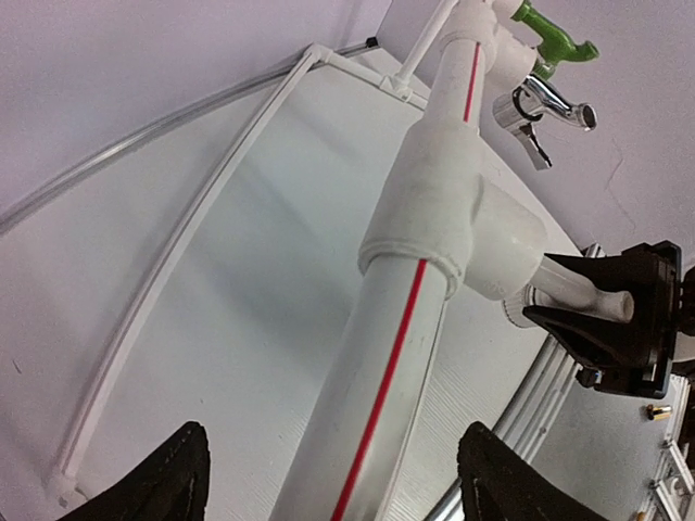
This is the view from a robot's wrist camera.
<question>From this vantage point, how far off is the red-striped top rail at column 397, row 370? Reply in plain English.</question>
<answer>Measured from the camera, the red-striped top rail at column 397, row 370 is 0.088 m away.</answer>
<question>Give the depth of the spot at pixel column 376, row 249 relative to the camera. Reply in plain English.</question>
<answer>Along the camera's viewing axis, the spot at pixel column 376, row 249 is 0.108 m out.</answer>
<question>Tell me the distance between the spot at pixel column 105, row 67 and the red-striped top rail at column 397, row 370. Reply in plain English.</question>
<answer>The estimated distance from the red-striped top rail at column 397, row 370 to the spot at pixel column 105, row 67 is 0.535 m.</answer>
